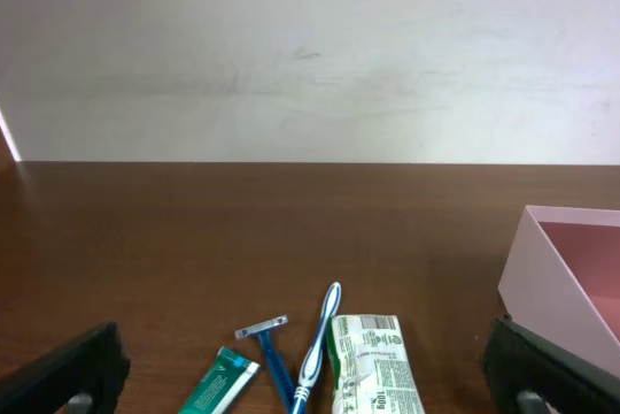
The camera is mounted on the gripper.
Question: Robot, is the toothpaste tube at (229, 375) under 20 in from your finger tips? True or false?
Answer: true

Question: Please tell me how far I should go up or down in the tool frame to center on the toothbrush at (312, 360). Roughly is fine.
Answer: down 15 cm

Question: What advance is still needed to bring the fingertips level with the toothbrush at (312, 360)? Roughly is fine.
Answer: about 13 cm

